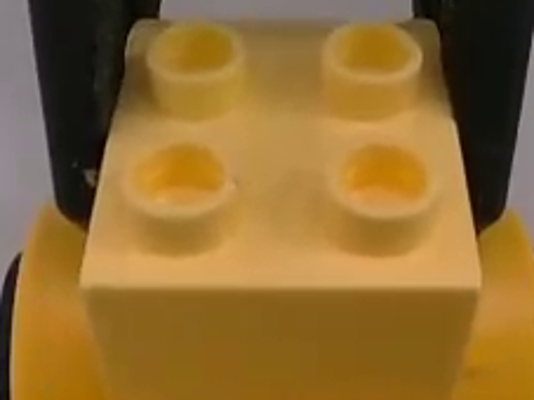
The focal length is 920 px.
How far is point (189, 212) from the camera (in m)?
0.076
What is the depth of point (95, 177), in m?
0.091
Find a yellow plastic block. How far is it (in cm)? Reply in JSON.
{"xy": [281, 255], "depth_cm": 7.8}
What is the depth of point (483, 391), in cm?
9.3
